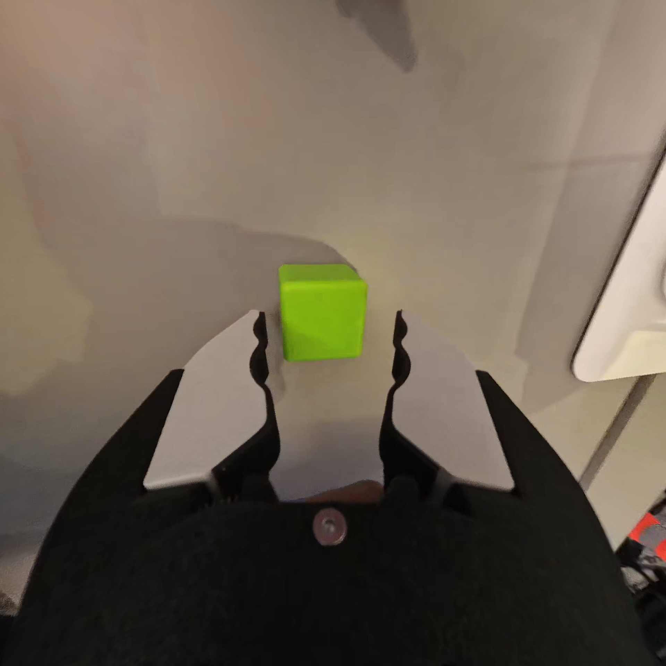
### distance camera point 404,414
Measure in cm. Number only.
7.5

### Does point 162,152 or point 608,80 sit farther from the camera?
point 608,80

### Please identify which of point 493,175 and point 655,526 is nearest the camera.
point 493,175

